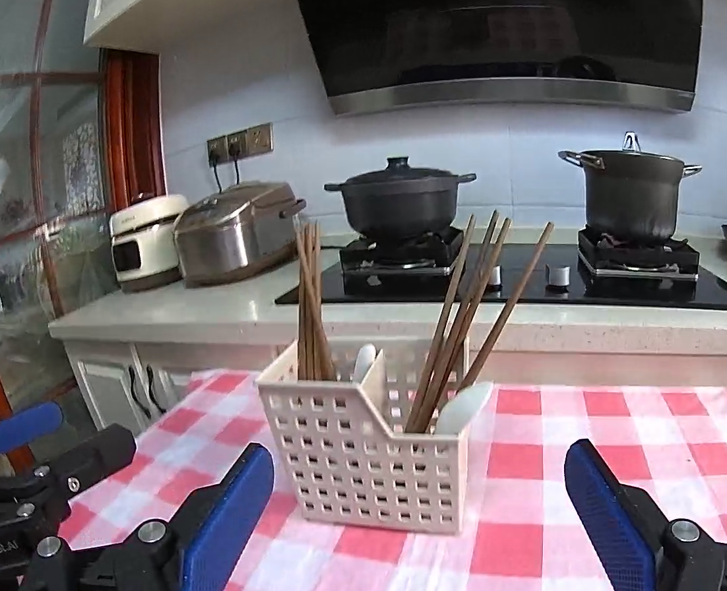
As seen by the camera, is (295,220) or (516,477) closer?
(516,477)

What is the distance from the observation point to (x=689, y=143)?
75.8 cm

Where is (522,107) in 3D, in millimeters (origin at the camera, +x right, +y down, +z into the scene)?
(382, -491, 902)

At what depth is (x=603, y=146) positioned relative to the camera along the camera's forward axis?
2.810 ft

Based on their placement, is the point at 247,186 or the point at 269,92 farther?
the point at 269,92

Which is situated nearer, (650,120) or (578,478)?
(578,478)

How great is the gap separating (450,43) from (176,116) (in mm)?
980

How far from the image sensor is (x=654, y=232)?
570 mm

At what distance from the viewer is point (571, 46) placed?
686mm

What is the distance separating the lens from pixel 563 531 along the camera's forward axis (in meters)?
0.260

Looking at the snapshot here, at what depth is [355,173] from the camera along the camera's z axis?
1.107 metres

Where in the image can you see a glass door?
(22,202)

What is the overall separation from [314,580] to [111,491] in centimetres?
29.3

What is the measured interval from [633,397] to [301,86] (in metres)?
1.125

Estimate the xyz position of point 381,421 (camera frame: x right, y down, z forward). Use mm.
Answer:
(11, 83, 260)

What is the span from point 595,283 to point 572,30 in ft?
1.880

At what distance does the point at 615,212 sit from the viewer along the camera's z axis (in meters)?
0.603

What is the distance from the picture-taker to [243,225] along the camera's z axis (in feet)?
2.865
